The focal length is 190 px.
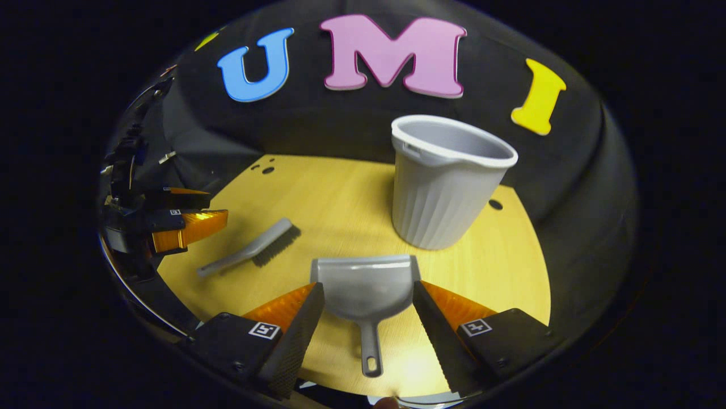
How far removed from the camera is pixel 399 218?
356 millimetres

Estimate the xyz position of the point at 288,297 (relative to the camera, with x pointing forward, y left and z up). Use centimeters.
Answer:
(11.8, 5.9, -7.9)

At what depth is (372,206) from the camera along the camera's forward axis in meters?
0.49

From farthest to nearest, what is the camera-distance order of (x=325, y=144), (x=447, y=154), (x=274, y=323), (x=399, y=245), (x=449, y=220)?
(x=325, y=144) > (x=399, y=245) > (x=449, y=220) > (x=447, y=154) > (x=274, y=323)

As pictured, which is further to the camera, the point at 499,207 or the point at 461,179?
the point at 499,207

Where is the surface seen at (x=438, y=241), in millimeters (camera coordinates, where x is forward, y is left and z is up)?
(339, -151, -75)

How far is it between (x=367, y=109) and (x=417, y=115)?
13.2 centimetres

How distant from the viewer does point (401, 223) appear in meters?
0.35

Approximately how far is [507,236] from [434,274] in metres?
0.28

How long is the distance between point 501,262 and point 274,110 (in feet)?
2.65

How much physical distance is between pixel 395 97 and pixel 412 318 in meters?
0.54

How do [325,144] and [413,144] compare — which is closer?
[413,144]

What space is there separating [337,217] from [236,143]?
0.50 meters

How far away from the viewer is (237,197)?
510 mm

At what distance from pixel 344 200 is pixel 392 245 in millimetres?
198

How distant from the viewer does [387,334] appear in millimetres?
242

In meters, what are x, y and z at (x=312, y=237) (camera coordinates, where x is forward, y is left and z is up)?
(0.403, 0.119, -0.075)

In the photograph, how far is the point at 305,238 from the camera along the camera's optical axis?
399mm

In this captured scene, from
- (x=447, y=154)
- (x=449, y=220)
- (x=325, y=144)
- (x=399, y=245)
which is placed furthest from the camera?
(x=325, y=144)

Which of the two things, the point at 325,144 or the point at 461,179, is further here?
the point at 325,144

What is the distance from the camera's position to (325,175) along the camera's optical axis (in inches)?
23.15

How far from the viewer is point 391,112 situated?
40.6 centimetres

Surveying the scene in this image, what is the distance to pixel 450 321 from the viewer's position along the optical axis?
3.25 inches
